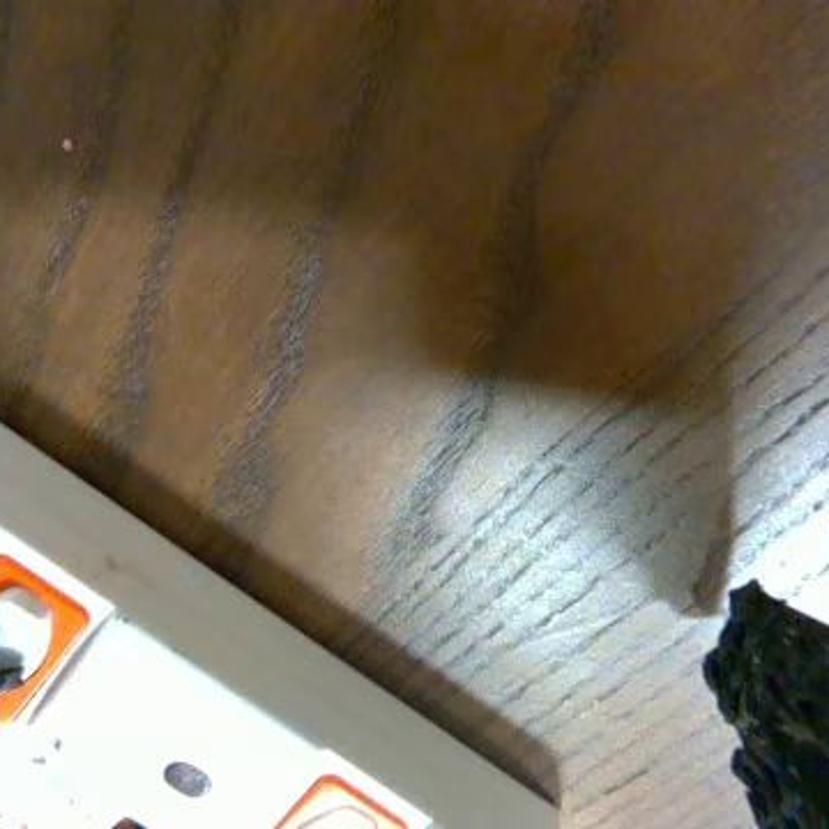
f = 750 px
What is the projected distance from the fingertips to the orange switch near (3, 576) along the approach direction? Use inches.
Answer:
About 0.3 in.
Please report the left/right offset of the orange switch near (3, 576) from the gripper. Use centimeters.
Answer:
It's 4.0 cm to the left.
